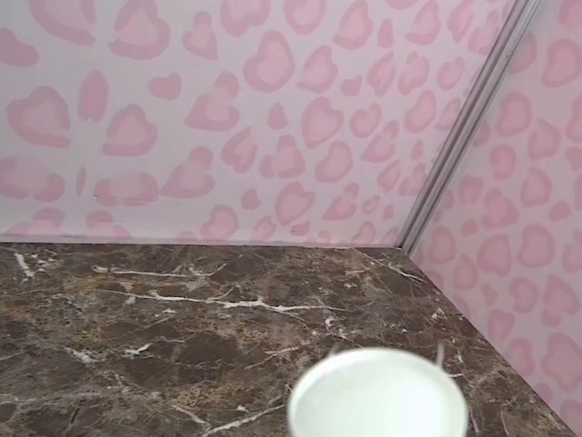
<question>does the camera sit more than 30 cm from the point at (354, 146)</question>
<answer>yes</answer>
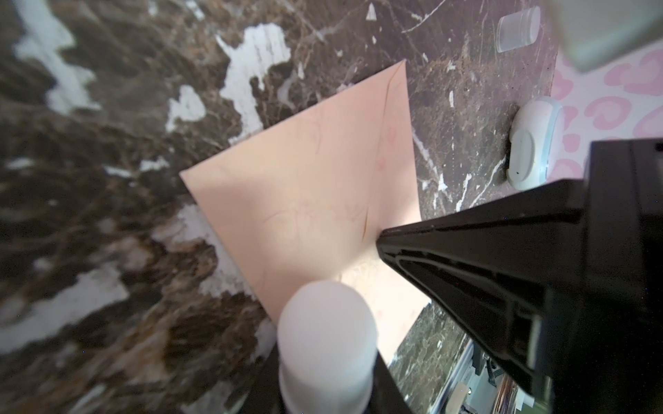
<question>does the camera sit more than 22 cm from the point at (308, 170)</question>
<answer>no</answer>
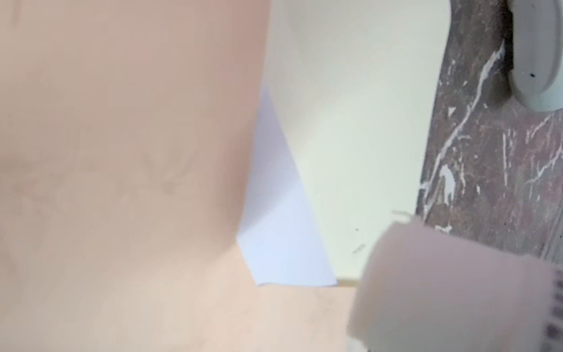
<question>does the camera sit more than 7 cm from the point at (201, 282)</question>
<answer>yes</answer>
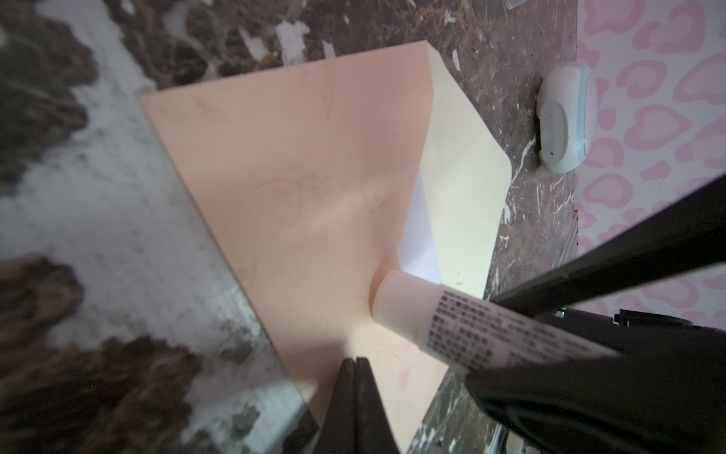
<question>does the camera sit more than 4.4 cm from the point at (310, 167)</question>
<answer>yes</answer>
